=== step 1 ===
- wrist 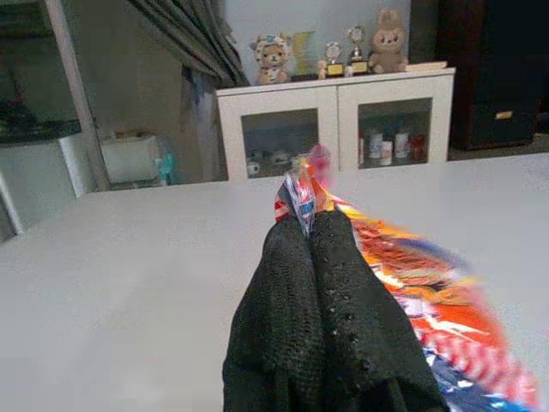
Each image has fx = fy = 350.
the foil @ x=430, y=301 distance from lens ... 10.6 centimeters
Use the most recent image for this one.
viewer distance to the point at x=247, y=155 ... 104.4 centimeters
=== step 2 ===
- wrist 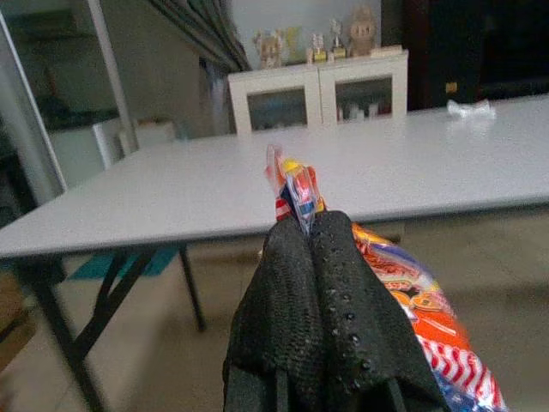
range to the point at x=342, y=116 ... 136.8 centimeters
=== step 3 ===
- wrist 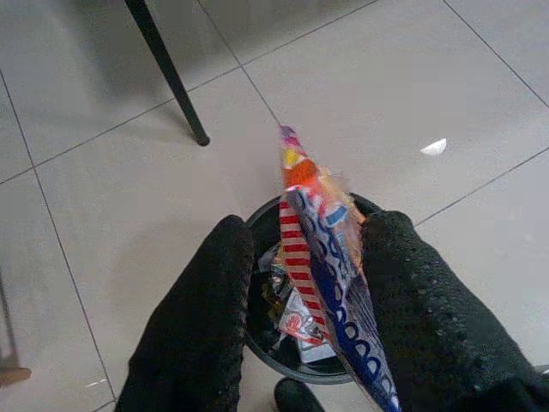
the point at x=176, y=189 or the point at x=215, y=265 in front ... The point at x=215, y=265
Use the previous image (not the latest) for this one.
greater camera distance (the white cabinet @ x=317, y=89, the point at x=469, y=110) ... The white cabinet @ x=317, y=89
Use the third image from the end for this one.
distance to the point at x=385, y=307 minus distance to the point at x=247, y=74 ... -114.7 centimeters
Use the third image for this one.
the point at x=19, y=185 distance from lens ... 72.0 centimeters
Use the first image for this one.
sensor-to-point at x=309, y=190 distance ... 10.5 centimeters
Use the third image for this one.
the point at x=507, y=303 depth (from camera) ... 60.7 centimeters
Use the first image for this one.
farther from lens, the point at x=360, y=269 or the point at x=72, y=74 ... The point at x=72, y=74
